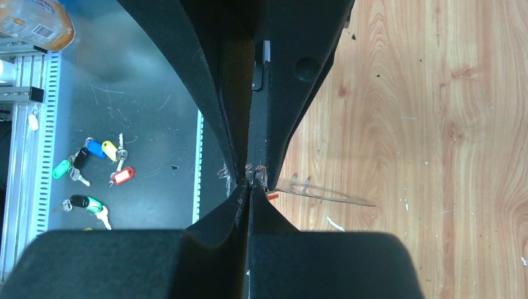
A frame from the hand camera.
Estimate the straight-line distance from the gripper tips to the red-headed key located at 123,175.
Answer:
It measures 44.4 cm.
